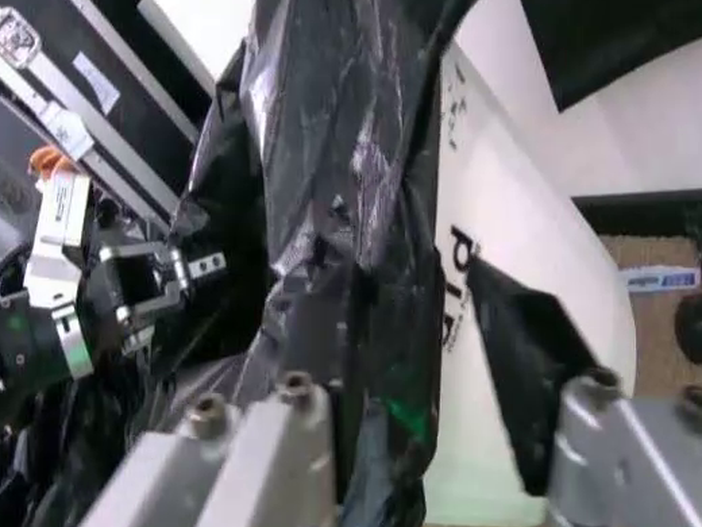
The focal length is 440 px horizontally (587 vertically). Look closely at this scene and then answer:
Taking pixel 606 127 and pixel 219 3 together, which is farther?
pixel 219 3

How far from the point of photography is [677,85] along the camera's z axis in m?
0.395

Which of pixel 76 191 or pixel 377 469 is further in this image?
pixel 76 191

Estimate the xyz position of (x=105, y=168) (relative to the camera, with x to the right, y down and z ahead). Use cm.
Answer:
(-58.9, -17.1, 107.8)

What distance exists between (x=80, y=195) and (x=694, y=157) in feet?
1.818

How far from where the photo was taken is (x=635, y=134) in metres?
0.452

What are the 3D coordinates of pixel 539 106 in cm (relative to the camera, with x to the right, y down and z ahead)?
(21.3, -13.4, 49.3)

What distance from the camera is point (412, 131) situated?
132 millimetres

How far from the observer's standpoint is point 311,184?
149 mm

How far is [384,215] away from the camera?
13.1 centimetres

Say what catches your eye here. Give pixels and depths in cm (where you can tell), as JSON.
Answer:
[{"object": "trash bin", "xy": [513, 272]}, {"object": "garbage bag", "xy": [346, 191], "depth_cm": 14.1}]

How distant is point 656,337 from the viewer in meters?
0.456

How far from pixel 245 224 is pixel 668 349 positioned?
437mm

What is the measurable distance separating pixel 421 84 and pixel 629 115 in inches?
16.33

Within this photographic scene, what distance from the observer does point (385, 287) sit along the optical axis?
0.131 m

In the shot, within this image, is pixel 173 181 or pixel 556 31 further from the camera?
pixel 173 181

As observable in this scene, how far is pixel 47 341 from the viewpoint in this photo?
277mm

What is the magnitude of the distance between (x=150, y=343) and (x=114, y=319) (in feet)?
0.132
